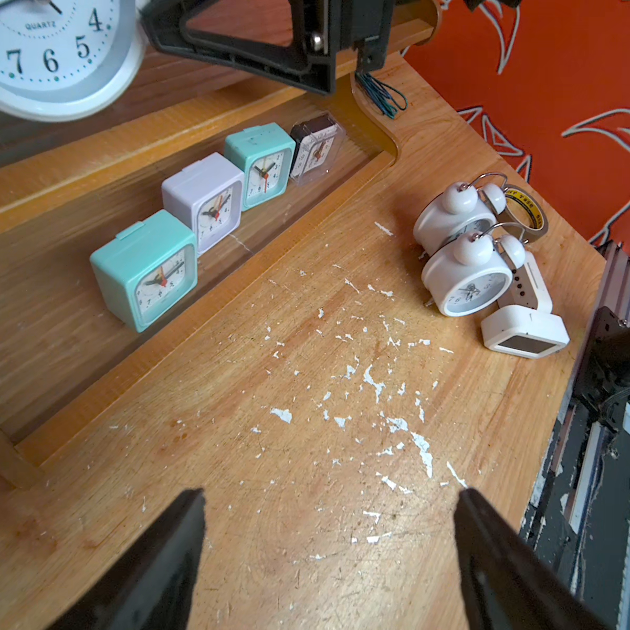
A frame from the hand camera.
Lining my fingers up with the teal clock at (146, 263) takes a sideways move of 11 cm left.
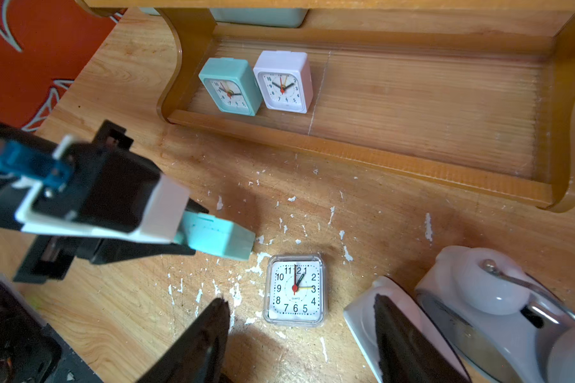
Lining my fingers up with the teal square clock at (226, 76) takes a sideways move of 9 cm left.
